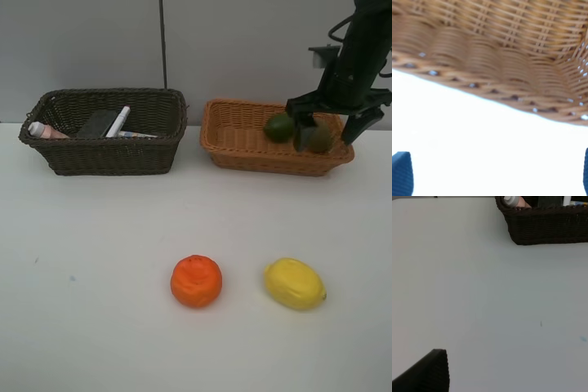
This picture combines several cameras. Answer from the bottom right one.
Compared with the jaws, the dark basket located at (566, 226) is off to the right.
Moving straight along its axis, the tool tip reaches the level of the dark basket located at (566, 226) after 37.7 cm.
